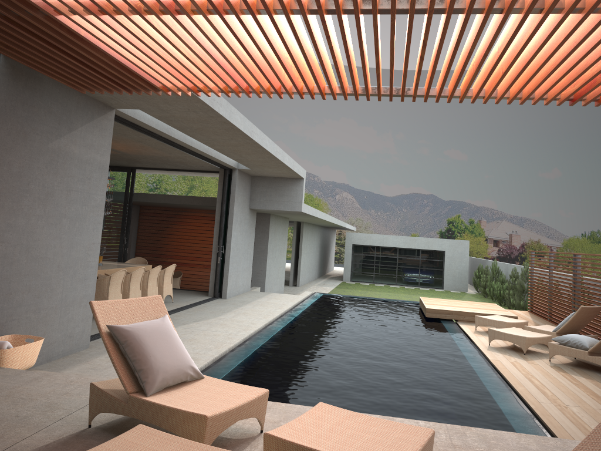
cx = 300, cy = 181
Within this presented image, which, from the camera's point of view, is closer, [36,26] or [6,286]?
[36,26]

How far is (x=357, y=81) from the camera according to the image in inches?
192

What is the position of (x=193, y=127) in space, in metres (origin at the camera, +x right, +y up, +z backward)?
(-1.68, 0.87, -8.19)

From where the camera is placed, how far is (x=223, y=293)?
42.3ft

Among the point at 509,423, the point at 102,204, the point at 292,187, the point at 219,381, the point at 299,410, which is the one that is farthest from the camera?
the point at 292,187

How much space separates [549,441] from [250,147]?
6.98 metres

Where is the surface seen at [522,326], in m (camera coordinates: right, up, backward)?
(4.46, -2.90, -10.45)

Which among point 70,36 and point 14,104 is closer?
point 70,36

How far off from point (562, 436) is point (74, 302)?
18.5 ft

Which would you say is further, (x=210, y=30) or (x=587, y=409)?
(x=587, y=409)

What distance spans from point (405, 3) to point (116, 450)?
2943 millimetres

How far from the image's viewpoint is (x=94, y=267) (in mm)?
6970

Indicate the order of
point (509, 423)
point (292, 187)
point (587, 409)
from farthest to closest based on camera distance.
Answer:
point (292, 187), point (587, 409), point (509, 423)

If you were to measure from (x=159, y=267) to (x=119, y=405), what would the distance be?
738 centimetres

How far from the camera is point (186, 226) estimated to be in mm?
17962

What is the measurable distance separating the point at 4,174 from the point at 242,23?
329cm

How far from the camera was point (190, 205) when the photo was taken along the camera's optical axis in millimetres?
15163

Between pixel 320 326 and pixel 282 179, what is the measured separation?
5.43 metres

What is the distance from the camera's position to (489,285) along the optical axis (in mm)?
23758

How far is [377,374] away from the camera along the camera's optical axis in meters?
6.63

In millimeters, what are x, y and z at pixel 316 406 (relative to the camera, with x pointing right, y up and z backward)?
(105, -1463, -3387)

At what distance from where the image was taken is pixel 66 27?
392 centimetres

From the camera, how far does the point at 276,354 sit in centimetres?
738
